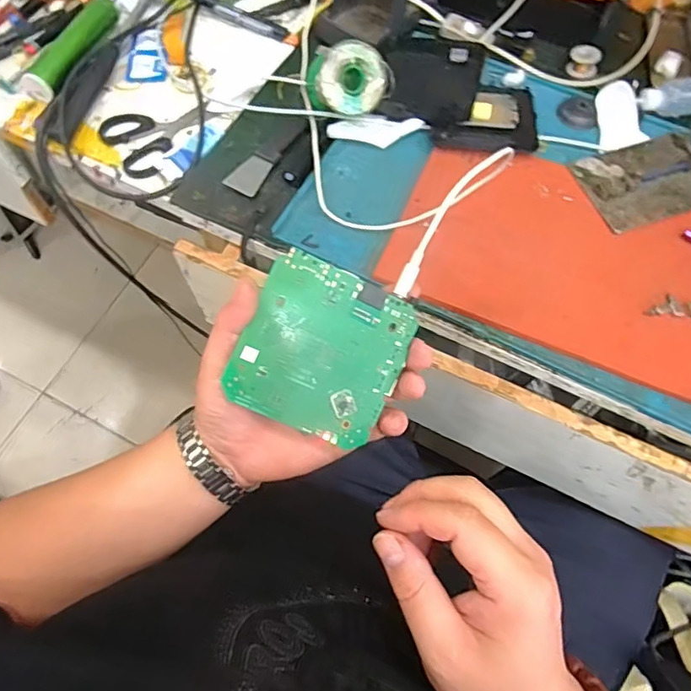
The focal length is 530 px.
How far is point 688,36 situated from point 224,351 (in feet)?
2.23

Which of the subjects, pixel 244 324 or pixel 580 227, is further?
pixel 580 227

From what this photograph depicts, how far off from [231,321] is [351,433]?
10.2cm

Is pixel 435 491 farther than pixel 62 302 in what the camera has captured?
No

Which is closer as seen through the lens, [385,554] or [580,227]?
[385,554]

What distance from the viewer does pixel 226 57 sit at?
2.008 ft

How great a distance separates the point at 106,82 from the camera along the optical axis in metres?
0.59

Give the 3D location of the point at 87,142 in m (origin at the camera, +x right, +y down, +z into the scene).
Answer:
(-0.274, -0.216, 0.554)

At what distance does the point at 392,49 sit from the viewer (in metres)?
0.58

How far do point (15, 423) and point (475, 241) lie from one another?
1197mm

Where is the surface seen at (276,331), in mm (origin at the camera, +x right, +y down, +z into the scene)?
(-42, -9, 320)

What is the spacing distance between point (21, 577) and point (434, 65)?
0.60 meters

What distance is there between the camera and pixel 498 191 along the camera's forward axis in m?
0.51

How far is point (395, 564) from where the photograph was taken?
0.932 ft

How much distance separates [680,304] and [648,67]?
31.4cm

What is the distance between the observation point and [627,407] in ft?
1.48

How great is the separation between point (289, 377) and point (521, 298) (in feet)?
0.81

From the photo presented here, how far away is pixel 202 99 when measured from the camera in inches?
22.64

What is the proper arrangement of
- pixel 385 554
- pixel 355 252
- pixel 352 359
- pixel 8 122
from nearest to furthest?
pixel 385 554, pixel 352 359, pixel 355 252, pixel 8 122

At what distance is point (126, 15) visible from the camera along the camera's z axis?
0.63m

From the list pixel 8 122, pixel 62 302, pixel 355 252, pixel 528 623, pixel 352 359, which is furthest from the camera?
pixel 62 302

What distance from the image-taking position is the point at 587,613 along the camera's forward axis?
58.0cm

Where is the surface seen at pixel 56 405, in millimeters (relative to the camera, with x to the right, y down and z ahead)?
(-701, 145, 1260)
